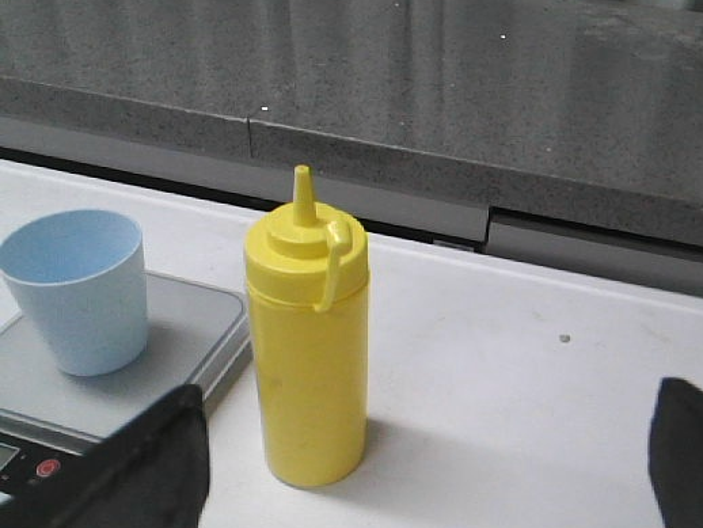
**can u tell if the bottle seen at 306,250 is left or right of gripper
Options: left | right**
left

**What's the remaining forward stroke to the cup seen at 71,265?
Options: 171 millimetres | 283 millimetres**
283 millimetres

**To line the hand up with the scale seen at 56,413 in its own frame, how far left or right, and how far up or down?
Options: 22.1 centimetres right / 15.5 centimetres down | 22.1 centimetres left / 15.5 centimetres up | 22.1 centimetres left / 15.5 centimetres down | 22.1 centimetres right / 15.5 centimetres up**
22.1 centimetres left / 15.5 centimetres down

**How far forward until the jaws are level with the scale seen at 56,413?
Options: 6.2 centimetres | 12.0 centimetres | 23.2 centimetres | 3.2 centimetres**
23.2 centimetres

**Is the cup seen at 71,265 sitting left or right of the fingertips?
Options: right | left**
left

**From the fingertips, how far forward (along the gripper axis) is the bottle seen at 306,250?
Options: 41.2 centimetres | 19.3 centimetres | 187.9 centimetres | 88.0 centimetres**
19.3 centimetres

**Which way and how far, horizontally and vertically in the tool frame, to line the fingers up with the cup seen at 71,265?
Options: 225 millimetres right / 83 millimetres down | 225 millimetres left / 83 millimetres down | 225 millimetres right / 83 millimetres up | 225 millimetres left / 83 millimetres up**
225 millimetres left / 83 millimetres down

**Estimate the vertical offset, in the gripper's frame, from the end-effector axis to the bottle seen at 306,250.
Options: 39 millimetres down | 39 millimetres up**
39 millimetres down

